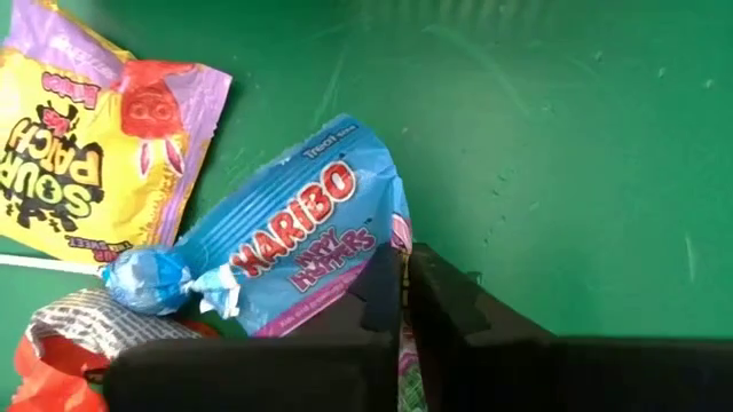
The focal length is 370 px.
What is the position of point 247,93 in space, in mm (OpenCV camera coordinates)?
(-38, -37, 121)

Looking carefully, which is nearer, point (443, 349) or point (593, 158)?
point (443, 349)

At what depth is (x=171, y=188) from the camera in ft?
0.40

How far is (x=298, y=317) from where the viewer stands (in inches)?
4.20

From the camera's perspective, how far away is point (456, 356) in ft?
0.21

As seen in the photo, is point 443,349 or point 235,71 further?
point 235,71

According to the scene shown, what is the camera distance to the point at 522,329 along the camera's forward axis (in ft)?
0.20

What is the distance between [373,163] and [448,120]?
3.0 centimetres

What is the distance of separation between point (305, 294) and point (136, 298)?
0.160 feet

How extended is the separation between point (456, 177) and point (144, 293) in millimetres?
99

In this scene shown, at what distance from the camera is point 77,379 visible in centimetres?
10.1

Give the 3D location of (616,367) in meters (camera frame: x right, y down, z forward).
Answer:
(0.024, 0.015, 0.034)

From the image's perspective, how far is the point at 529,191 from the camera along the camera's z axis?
114 millimetres

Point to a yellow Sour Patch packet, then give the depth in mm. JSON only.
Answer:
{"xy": [85, 160], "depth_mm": 118}

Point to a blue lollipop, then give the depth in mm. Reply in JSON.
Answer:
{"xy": [144, 280], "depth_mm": 107}

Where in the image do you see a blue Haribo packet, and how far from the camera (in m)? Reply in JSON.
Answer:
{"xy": [291, 247], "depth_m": 0.107}

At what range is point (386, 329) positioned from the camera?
61 mm

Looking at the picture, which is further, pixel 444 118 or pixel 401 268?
pixel 444 118

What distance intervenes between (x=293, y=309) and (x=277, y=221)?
2.6cm

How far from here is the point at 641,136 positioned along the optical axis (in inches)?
4.38
